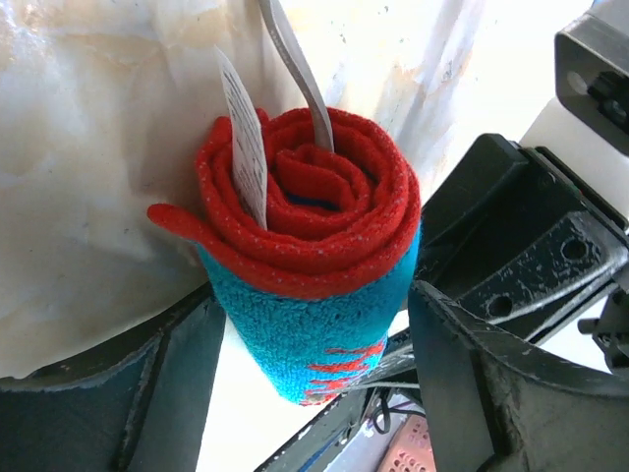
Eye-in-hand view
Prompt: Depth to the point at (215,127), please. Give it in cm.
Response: Around 11.4 cm.

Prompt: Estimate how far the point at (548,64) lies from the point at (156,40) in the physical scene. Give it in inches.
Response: It's about 19.3 in.

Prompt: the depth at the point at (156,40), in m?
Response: Somewhere near 0.092 m.

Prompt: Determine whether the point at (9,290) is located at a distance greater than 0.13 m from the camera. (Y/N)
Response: N

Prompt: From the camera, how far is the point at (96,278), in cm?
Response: That's 10.8 cm.

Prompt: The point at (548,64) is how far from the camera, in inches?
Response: It's 18.1 in away.

